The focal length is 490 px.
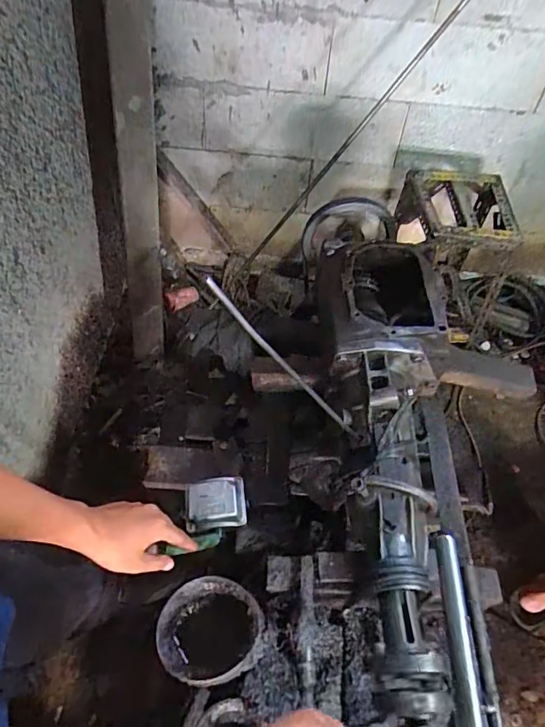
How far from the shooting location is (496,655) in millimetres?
1164

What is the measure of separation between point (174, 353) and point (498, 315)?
1110mm

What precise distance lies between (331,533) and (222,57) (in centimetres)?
114.8

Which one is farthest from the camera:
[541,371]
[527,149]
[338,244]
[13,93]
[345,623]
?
[541,371]

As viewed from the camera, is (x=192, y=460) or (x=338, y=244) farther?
(x=192, y=460)

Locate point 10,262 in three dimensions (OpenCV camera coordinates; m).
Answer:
(-0.553, -0.212, 1.037)

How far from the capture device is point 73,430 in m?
1.42

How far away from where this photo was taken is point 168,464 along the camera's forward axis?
1238 millimetres

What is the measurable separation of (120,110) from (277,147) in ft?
1.52

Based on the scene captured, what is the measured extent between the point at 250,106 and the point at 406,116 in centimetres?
41.7

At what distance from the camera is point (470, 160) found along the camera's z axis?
145.7 cm

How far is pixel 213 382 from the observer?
158.0cm

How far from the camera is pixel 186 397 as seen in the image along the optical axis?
157.4cm

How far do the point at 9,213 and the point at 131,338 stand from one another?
2.254ft

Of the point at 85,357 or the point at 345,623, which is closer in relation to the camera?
the point at 345,623

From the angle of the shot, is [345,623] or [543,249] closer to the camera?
[345,623]

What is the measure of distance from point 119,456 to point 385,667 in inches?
43.67

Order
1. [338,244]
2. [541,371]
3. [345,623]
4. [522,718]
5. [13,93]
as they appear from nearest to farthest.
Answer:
[345,623], [338,244], [13,93], [522,718], [541,371]

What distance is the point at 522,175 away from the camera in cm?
149.9

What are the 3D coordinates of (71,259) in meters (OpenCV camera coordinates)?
(-0.530, -0.273, 1.296)

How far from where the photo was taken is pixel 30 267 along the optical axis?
1.12m

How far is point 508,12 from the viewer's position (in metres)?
1.13

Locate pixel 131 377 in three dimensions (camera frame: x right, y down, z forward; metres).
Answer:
(-0.458, 0.046, 1.597)
